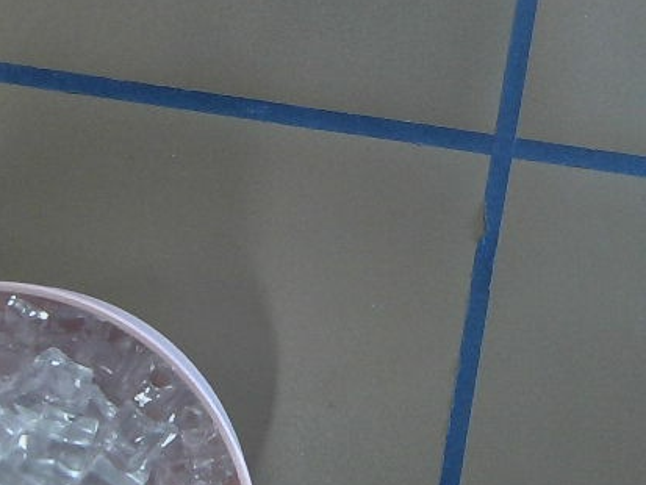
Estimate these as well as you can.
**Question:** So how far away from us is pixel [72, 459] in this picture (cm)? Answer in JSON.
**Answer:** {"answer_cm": 30.8}

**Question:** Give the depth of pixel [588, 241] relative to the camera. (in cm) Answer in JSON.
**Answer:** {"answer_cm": 36.1}

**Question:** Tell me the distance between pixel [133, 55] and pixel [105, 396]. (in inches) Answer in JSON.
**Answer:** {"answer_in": 6.4}

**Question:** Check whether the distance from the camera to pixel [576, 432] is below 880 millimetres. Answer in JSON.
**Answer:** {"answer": true}

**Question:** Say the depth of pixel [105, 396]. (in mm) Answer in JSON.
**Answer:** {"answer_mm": 311}

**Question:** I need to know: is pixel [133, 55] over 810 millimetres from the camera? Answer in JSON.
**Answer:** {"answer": false}

